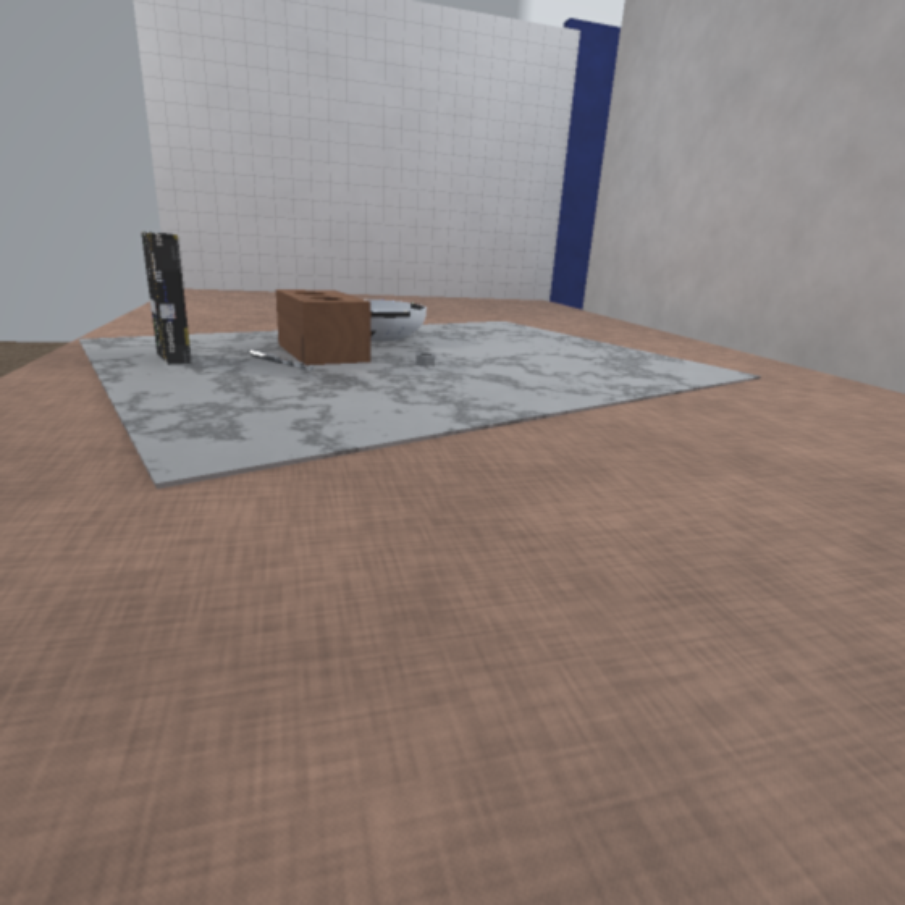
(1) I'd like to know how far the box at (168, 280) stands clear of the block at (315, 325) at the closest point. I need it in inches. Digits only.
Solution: 3.2
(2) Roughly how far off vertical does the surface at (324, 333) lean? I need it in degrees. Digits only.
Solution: 0
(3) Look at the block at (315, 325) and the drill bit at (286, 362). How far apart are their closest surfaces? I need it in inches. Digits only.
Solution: 0.3
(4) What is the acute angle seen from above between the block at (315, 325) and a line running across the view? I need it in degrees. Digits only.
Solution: 61
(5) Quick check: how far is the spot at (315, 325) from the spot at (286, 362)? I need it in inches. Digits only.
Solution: 1.5
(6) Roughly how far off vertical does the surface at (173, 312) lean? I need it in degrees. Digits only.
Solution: 0
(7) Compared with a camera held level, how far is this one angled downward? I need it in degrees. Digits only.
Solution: 21
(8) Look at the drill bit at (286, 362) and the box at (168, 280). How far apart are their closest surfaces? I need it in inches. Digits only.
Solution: 1.9
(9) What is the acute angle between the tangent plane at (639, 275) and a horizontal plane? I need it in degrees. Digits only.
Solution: 90
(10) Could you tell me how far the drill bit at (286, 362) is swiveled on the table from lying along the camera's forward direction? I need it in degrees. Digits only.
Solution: 55
